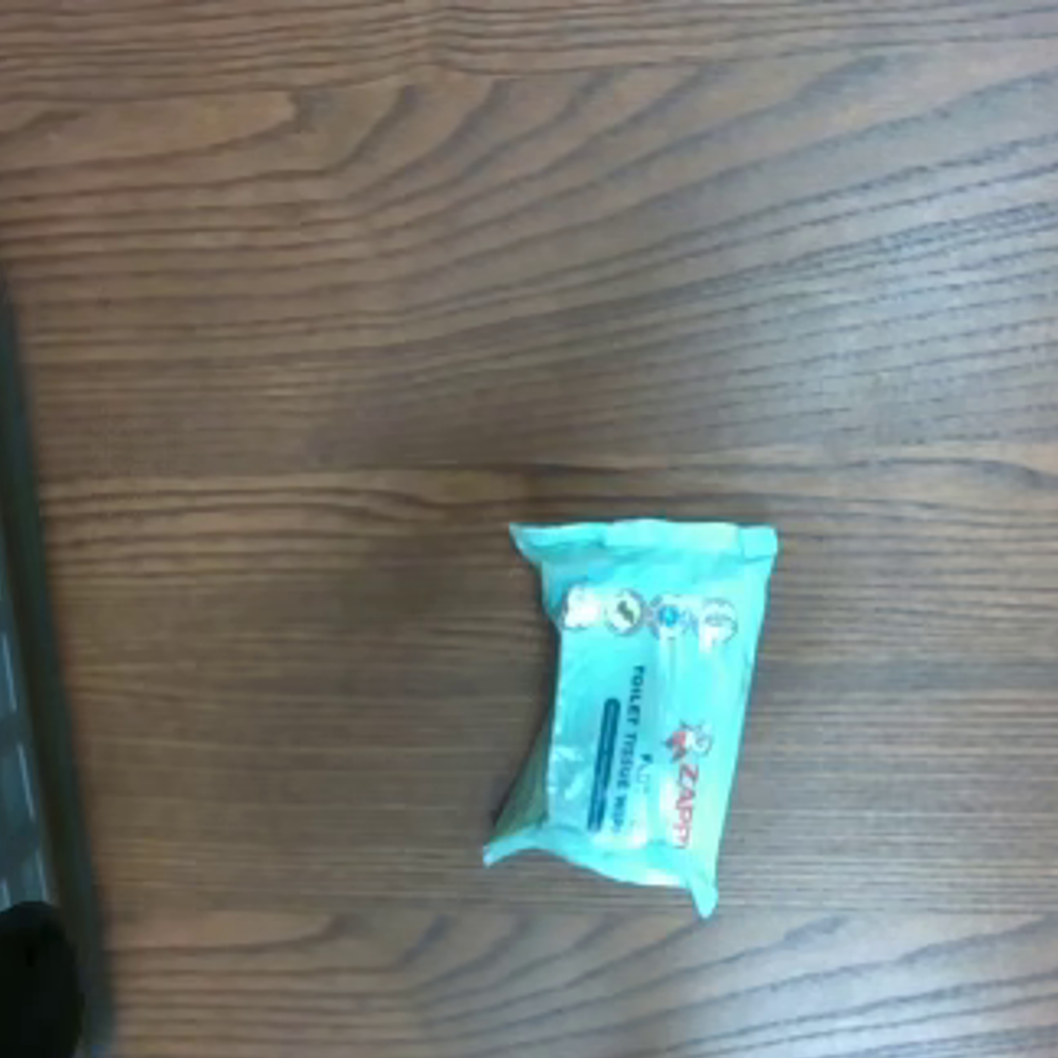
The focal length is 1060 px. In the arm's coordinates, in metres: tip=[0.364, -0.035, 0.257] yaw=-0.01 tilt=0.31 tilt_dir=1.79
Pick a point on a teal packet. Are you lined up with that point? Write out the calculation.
Teal packet: at (654, 586)
Going straight down, the gripper lands at: (674, 573)
Gap right in the image ≈ -0.006 m
Gap up in the image ≈ -0.004 m
Image right, in the arm's axes = (cos(yaw), sin(yaw)) = (cos(-0.01), sin(-0.01)) = (1.000, -0.010)
Image up, in the arm's axes = (-sin(yaw), cos(yaw)) = (0.010, 1.000)
Move = gap right × image right + gap up × image up = -0.006 × (1.000, -0.010) + (-0.004) × (0.010, 1.000) = (-0.006, -0.004) m
Goal = tip + move = (0.364, -0.035) + (-0.006, -0.004) = (0.358, -0.039) m
Length of the move = √((-0.006)² + (-0.004)²) = 0.007 m
Lined up (within 0.02 m)? 0.007 < 0.02, so yes
